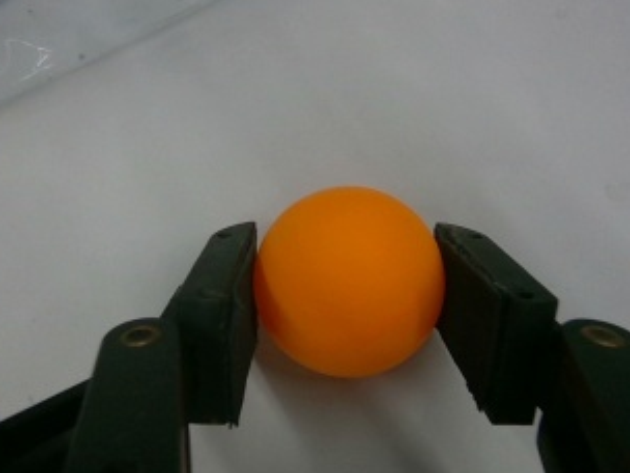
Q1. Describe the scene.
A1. Two dark gripper fingers are on either side of a smooth orange ball, touching it. Below is a plain white surface, and a piece of clear plastic is visible in the top left corner.

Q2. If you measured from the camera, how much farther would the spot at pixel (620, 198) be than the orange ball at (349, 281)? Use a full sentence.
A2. Along the optical axis, the spot at pixel (620, 198) is offset behind the orange ball at (349, 281) by 54 millimetres.

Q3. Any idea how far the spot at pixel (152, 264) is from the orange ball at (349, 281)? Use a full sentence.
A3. The distance from the spot at pixel (152, 264) to the orange ball at (349, 281) is 62 millimetres.

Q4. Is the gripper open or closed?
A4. Partly open, around an object

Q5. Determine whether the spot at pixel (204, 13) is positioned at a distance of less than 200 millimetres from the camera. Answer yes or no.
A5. yes

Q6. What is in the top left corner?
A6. It is something clear and shiny that looks like a plastic sheet or bag.

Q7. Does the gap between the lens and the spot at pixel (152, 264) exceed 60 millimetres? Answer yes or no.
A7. yes

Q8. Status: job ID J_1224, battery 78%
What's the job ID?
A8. J_1224

